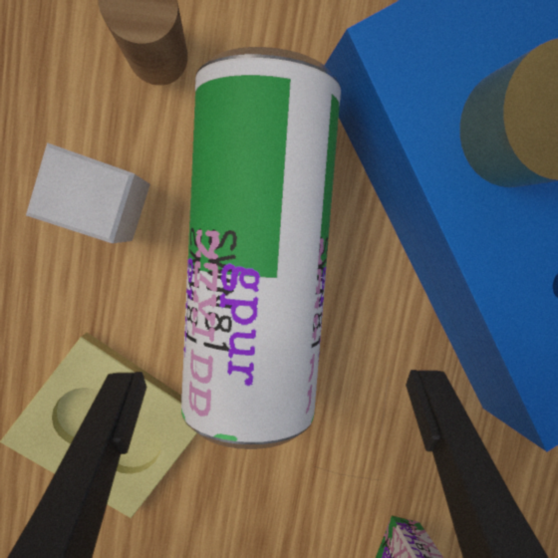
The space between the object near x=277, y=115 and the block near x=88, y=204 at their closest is 1.9 cm.
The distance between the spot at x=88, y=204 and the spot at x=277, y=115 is 7.1 cm.
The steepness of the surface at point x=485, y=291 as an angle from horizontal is 0 deg.
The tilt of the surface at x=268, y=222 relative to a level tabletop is 2 deg.
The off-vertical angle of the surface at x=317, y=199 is 50 deg.
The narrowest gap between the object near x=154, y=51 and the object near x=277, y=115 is 1.2 cm.
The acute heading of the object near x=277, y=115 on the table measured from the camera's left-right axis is 86 deg.
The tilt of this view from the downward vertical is 11 deg.
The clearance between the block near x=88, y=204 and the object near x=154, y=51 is 3.9 cm.
